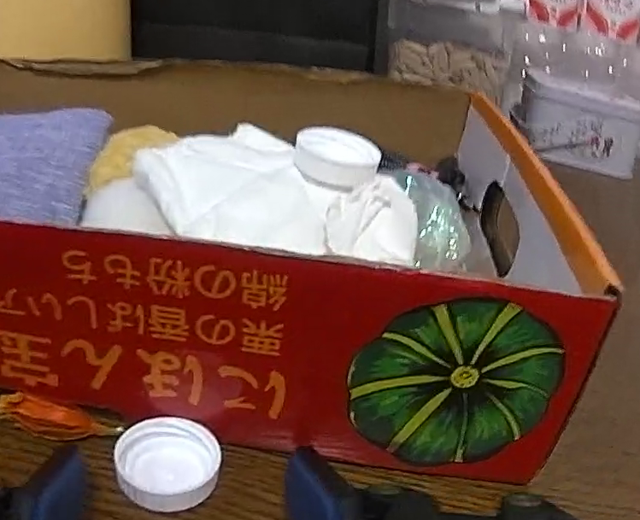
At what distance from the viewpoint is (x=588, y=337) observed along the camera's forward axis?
0.512ft

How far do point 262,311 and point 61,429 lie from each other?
7.4 centimetres

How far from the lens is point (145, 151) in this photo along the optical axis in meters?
0.22

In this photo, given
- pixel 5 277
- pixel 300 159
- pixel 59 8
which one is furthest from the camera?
pixel 59 8

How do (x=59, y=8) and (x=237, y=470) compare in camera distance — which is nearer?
(x=237, y=470)

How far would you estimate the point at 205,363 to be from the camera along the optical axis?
0.17m

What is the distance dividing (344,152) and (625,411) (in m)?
0.15

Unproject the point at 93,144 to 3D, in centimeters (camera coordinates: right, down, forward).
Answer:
(-9.8, -5.2, 26.4)

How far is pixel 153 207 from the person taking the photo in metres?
0.21

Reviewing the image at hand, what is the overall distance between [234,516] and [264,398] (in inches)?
1.34

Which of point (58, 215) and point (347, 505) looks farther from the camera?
point (58, 215)

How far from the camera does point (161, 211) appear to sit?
0.666 ft

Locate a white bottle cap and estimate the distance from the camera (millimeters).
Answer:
[167,464], 165 millimeters

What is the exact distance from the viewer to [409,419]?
17.3cm

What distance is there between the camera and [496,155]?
0.958ft

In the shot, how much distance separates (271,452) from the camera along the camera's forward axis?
0.19m

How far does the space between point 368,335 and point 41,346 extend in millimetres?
93

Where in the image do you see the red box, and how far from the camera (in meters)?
(102, 326), 0.164 meters

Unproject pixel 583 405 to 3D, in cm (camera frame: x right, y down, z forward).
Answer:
(10.4, 5.3, 22.7)
